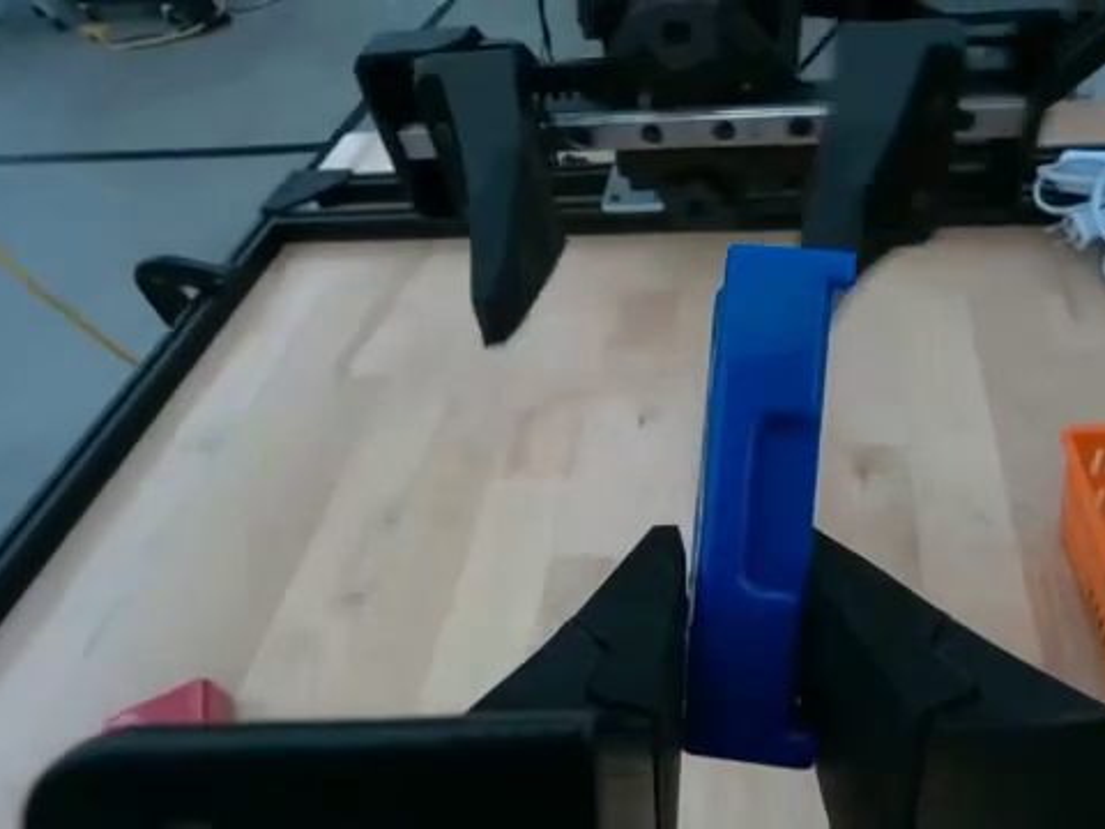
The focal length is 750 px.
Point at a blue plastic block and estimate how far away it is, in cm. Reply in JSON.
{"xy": [783, 279], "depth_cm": 9.0}
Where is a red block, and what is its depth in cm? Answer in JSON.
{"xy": [196, 703], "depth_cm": 33.2}
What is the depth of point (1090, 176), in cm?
48.8
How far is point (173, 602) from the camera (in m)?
0.401
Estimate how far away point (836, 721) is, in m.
0.078
